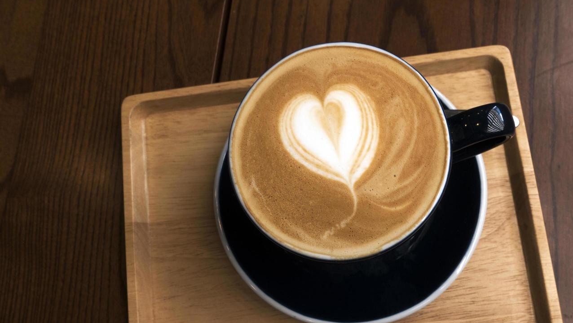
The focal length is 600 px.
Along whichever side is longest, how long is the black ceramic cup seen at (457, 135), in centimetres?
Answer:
14
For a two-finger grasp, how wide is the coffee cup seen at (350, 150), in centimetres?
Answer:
10
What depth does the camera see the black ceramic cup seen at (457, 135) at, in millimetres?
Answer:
291
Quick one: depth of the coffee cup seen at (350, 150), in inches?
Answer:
12
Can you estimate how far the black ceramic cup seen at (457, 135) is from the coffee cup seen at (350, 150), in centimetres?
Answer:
5
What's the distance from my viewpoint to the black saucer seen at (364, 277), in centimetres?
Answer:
32
